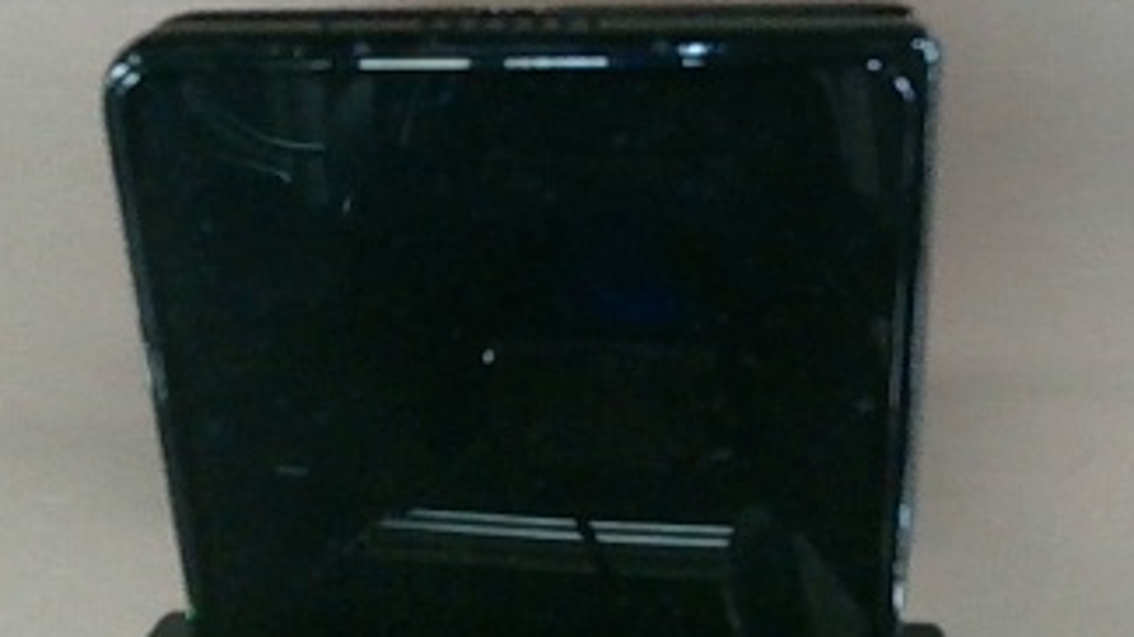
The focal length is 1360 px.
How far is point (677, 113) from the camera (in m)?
0.112
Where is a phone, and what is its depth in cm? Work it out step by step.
Location: (530, 299)
Edge pixels: (173, 505), (908, 505)
Span in the image = 908 − 173 = 735 px
Real span ≈ 7.0 cm
Depth = focal length × real span ÷ span in the image = 1360 × 7.0 ÷ 735 = 13.0 cm
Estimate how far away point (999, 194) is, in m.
0.189
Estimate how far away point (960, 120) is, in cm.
18.6
